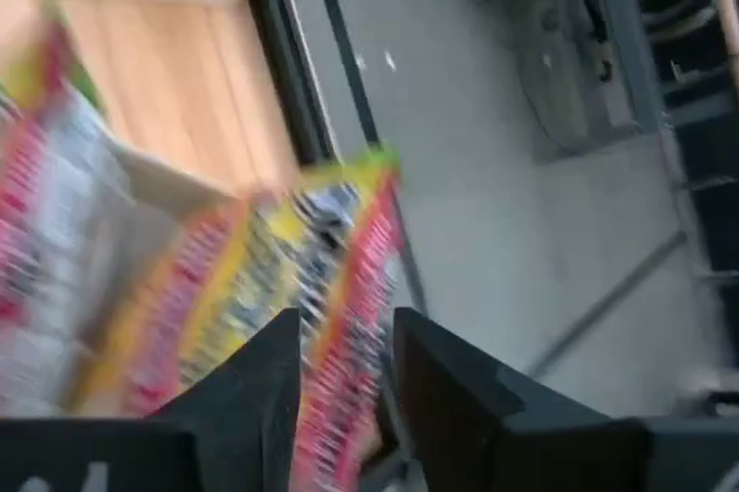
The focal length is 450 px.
| fingertip approach offset of the packet located at (x=329, y=273) | 2.5 cm |
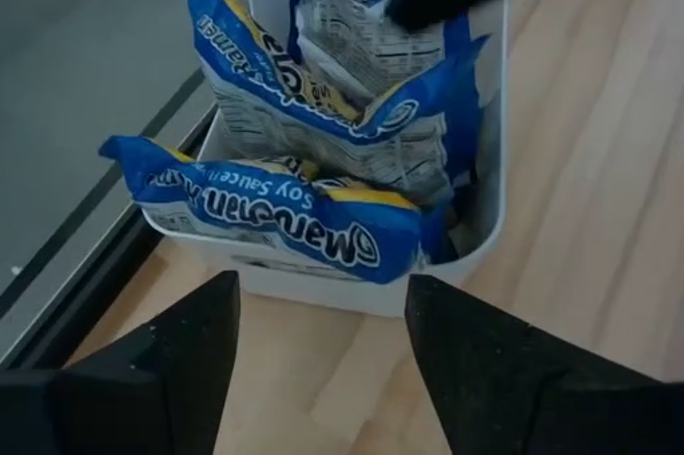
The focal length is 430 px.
| fingertip approach offset of the blue-and-white Maruchan noodle packet located at (x=345, y=223) | 2.2 cm |
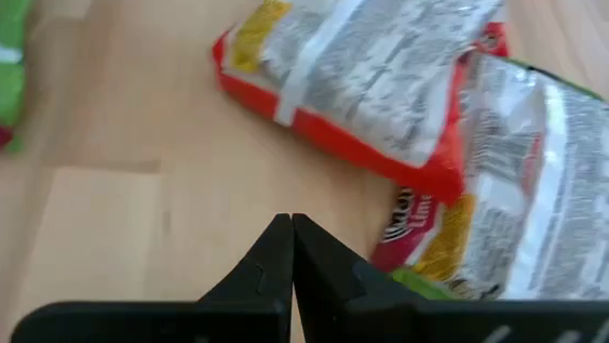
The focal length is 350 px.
| fingertip approach offset of the packet located at (x=336, y=61) | 5.0 cm |
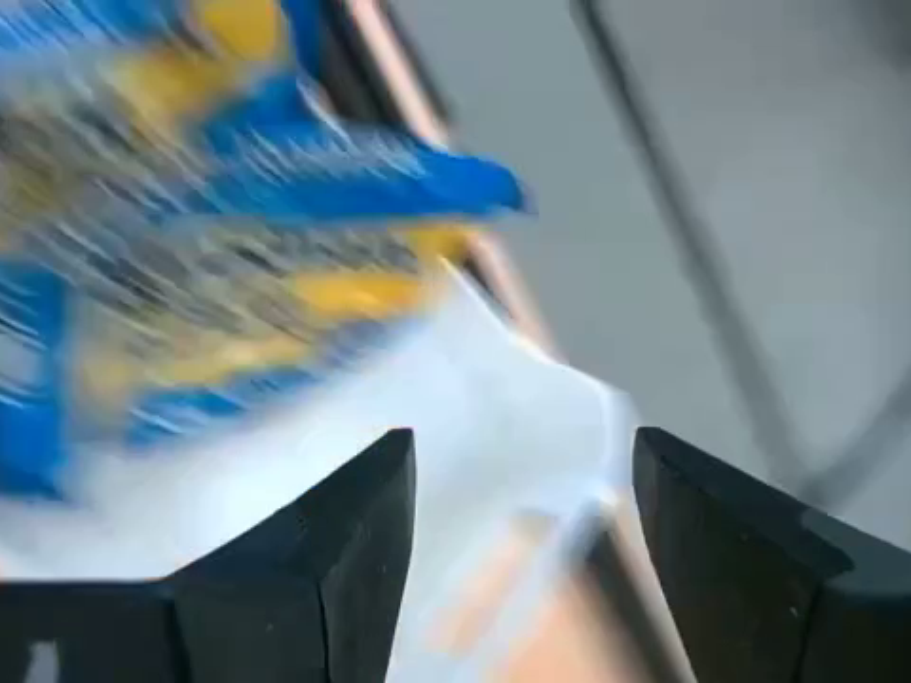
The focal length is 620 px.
| fingertip approach offset of the blue-yellow Maruchan packet located at (x=171, y=304) | 7.0 cm |
